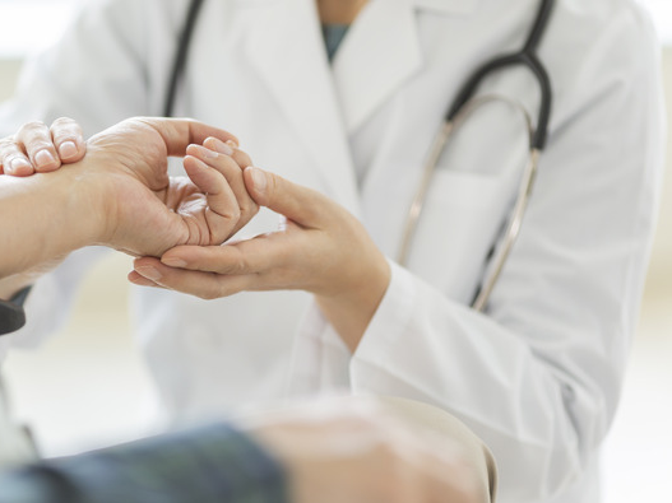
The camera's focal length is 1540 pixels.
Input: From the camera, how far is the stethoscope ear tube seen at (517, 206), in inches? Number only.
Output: 44.7
